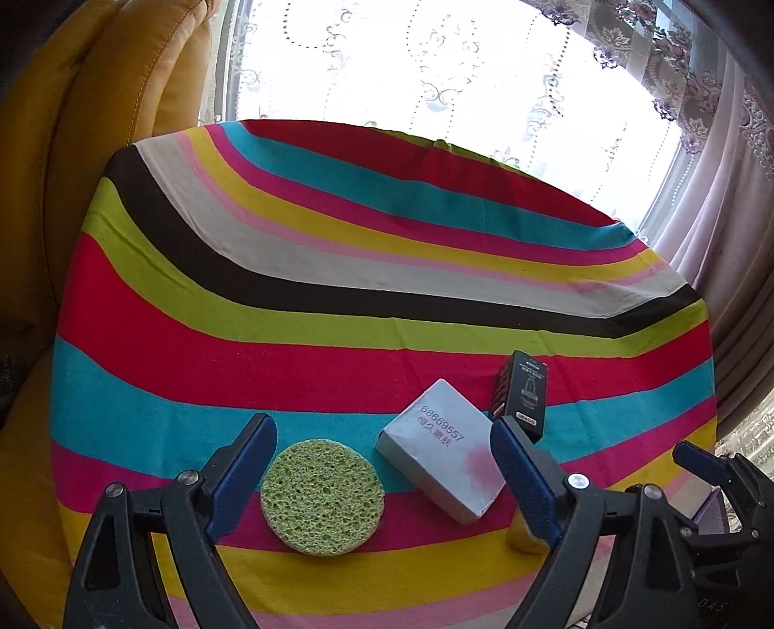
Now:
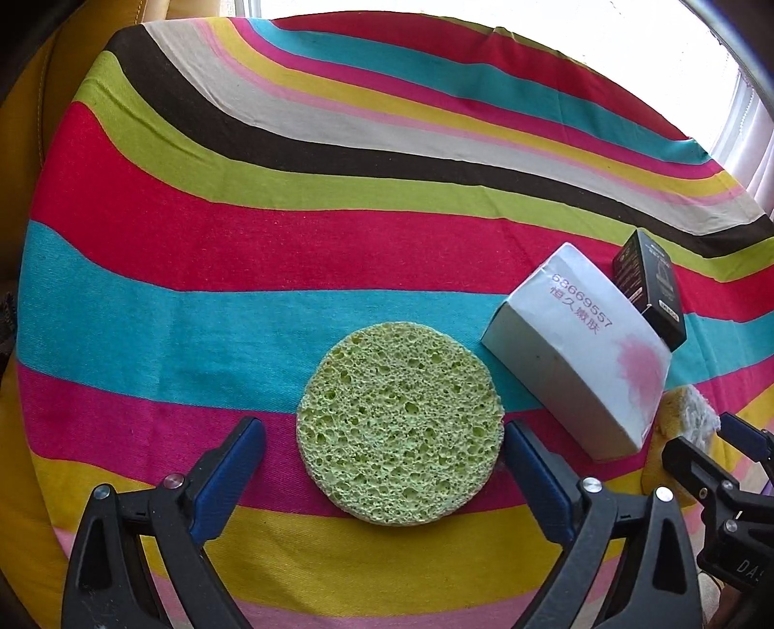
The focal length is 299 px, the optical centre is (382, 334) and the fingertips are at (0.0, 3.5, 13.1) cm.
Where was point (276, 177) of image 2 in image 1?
[237, 310]
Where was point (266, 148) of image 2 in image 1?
[231, 280]
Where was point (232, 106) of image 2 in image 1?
[207, 233]
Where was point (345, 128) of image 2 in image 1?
[290, 259]
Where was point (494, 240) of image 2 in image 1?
[394, 369]
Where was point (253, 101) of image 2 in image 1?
[223, 227]
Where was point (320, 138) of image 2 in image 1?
[271, 270]
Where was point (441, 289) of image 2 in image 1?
[351, 411]
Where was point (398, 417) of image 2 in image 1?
[319, 495]
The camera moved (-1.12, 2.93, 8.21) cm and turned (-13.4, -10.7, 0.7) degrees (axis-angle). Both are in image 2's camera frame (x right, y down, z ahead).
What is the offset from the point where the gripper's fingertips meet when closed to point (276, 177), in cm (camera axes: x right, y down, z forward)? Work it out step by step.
In image 1: (237, 310)
Lens distortion: too large to triangulate
Depth by eye ≈ 18.8 cm
Right of the camera ≈ -7.8 cm
Down from the camera ≈ -11.6 cm
From the fingertips = (right, down, depth) - fingertips = (-7.8, -11.6, 18.8) - (0.0, 3.5, 13.1) = (-7.8, -15.1, 5.7) cm
Between the fingers? no
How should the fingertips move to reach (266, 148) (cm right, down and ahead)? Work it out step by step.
In image 1: (231, 280)
Lens distortion: too large to triangulate
Depth by eye ≈ 19.0 cm
Right of the camera ≈ -9.1 cm
Down from the camera ≈ -14.8 cm
From the fingertips = (right, down, depth) - fingertips = (-9.1, -14.8, 19.0) - (0.0, 3.5, 13.1) = (-9.1, -18.3, 5.9) cm
Between the fingers? no
